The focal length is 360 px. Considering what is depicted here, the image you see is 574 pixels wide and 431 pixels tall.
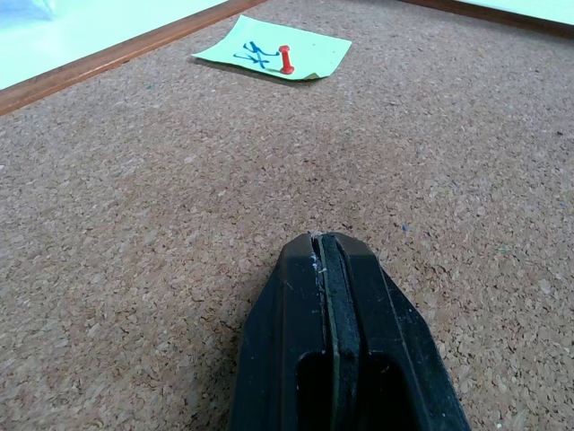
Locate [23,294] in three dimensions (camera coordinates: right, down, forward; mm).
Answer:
(-75, 22, 99)

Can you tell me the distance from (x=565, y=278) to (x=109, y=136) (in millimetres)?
172

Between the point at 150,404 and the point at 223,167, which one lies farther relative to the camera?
the point at 223,167

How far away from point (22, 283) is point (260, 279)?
69 mm

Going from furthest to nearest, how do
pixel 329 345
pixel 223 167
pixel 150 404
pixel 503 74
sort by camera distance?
pixel 503 74 > pixel 223 167 > pixel 150 404 > pixel 329 345

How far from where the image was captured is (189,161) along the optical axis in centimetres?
13.8

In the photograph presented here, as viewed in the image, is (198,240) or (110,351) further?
(198,240)

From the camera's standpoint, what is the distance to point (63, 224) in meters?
0.116

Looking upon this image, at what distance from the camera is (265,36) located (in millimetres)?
212

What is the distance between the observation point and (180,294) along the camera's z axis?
0.327 feet

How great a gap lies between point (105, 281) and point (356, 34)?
0.202m

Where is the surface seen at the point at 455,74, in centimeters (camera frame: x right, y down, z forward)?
(8.9, -7.6, 18.6)

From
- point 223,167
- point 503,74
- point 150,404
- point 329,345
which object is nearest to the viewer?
point 329,345

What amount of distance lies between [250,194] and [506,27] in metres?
0.222

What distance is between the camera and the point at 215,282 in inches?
4.04

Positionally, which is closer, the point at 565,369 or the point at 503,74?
the point at 565,369

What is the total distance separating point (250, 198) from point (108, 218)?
0.048 m

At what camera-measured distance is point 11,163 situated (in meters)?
0.136

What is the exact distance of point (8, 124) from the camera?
0.154 meters

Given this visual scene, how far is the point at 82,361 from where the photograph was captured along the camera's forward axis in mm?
88

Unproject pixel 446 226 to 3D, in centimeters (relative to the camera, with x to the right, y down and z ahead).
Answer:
(5.3, 0.3, 11.6)

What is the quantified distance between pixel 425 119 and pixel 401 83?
0.108 ft

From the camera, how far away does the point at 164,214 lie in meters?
0.120
